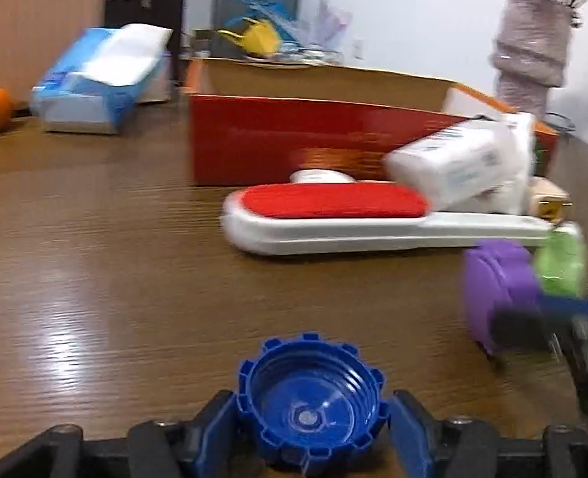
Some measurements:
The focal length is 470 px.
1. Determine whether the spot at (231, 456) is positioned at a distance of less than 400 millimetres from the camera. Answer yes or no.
Yes
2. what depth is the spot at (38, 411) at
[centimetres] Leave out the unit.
15.5
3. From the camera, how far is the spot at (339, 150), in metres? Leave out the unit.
0.356
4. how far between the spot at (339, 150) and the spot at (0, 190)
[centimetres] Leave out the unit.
27.8
